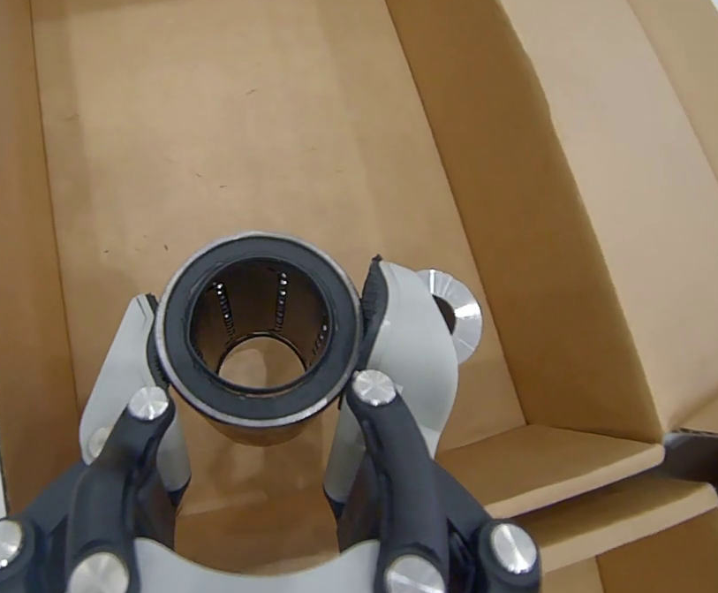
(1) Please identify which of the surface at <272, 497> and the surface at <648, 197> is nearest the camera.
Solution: The surface at <272, 497>.
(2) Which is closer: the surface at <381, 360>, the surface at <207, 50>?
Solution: The surface at <381, 360>.
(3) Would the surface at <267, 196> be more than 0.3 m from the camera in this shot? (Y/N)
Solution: N.
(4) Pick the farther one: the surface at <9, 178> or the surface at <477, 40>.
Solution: The surface at <477, 40>.
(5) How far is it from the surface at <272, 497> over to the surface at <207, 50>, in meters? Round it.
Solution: 0.23 m.
